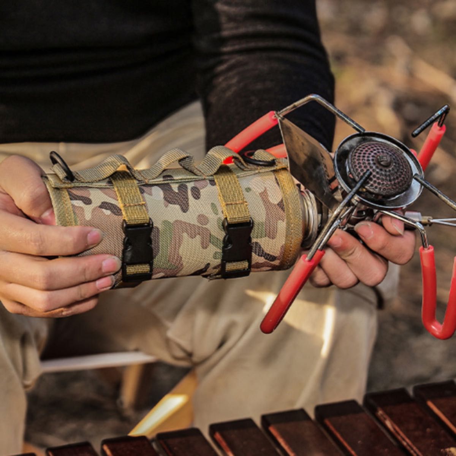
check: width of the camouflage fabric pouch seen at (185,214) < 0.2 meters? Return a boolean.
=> true
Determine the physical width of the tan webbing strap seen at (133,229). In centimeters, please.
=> Approximately 2.1 centimeters.
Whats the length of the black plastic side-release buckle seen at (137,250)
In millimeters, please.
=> Roughly 41 millimeters.
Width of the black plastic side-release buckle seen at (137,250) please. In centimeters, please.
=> The black plastic side-release buckle seen at (137,250): about 2.2 centimeters.
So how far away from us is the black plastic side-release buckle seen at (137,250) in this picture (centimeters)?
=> Close to 86.1 centimeters.
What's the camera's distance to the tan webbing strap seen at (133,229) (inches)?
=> Depth: 33.5 inches.
